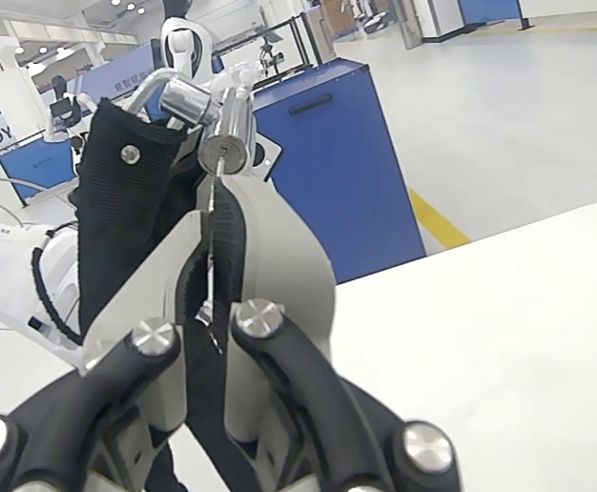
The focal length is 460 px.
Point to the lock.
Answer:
(223, 133)

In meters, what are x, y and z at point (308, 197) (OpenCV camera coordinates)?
(0.029, -0.172, 1.599)

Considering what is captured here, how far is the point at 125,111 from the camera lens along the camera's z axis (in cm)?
16.6

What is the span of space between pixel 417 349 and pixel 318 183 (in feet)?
3.38

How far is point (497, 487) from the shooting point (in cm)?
43.1

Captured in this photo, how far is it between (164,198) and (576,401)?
18.00 inches

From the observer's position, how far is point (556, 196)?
2087 millimetres

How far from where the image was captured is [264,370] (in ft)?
0.29

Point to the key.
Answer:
[212,267]

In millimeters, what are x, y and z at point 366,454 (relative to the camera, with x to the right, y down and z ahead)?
(9, 30, 73)

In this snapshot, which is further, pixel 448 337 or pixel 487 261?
pixel 487 261

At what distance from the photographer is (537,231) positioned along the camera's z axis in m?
0.78

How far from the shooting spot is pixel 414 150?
3058 millimetres

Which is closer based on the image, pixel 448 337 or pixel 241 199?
pixel 241 199

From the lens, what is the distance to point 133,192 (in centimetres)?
17.7

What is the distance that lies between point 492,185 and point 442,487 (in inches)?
95.98

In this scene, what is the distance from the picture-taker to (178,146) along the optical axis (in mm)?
175

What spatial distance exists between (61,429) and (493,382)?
0.53 metres

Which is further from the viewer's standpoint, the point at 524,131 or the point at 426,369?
the point at 524,131
